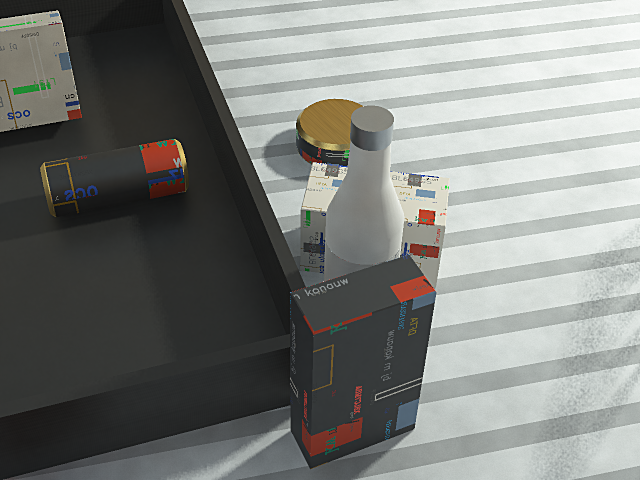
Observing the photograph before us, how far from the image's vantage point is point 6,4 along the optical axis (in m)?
1.075

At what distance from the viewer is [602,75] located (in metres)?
1.101

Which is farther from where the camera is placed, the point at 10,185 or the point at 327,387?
the point at 10,185

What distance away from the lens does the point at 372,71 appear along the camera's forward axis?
1.097 metres

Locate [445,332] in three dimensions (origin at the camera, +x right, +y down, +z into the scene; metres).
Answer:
(0.109, 0.081, 0.818)

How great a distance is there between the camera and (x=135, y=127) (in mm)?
1008

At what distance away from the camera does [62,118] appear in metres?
0.977

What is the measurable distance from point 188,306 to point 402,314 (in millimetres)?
262

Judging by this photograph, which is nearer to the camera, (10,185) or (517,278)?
(517,278)

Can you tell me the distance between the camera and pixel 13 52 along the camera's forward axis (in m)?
0.936

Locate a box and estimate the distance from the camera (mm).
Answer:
(358, 358), 645 mm

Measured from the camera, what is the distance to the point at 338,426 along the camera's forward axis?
0.693m

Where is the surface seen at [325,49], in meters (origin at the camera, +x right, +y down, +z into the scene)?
(0.007, -0.229, 1.127)

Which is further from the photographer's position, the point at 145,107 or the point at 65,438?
the point at 145,107

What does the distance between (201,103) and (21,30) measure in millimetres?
194

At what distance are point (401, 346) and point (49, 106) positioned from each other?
1.654 feet

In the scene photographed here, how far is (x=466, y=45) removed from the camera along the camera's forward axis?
1.140m

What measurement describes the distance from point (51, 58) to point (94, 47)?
0.564 feet
